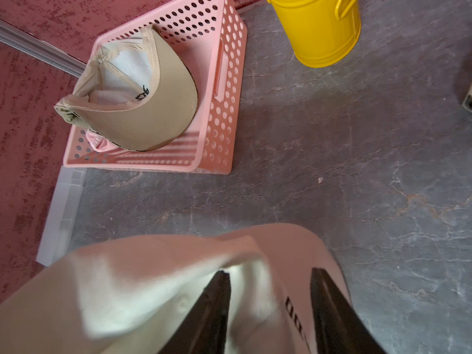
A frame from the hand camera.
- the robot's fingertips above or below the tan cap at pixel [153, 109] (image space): below
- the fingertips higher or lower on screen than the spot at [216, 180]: lower
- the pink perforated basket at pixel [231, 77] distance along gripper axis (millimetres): 267
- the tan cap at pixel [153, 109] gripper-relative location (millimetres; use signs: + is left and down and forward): [+202, -1, +303]
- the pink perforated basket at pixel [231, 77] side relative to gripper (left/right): left
